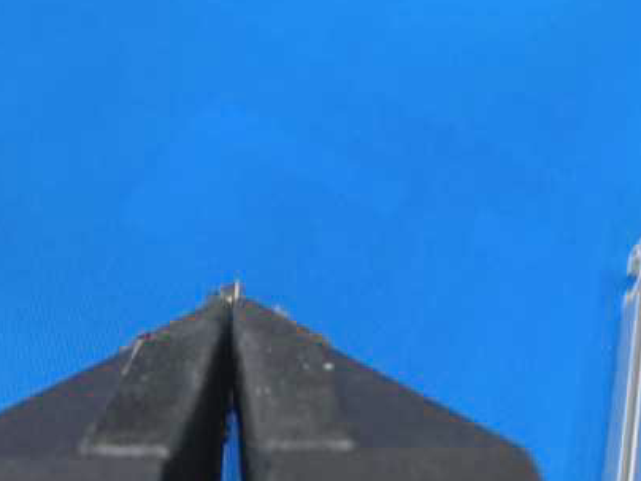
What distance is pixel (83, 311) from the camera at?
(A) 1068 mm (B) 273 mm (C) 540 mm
(B)

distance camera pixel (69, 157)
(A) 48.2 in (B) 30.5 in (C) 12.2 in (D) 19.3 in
(C)

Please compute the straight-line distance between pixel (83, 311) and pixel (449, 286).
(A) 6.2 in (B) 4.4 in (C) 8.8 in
(B)

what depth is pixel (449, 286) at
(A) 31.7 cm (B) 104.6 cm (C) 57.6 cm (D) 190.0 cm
(A)

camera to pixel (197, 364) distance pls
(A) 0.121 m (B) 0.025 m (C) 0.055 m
(A)

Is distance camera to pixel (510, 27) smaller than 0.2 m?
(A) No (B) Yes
(A)

